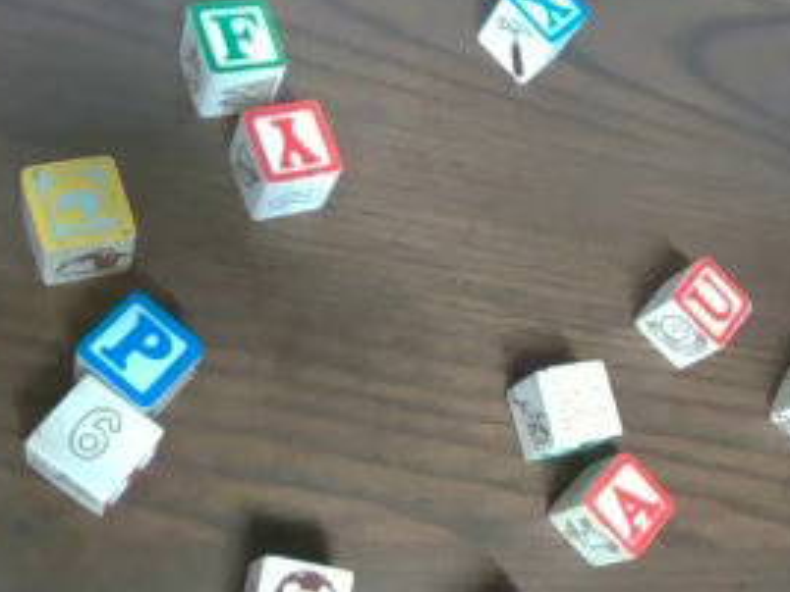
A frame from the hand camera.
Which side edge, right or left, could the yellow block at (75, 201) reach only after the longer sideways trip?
Right.
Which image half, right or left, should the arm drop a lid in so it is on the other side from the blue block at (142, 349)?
Right.
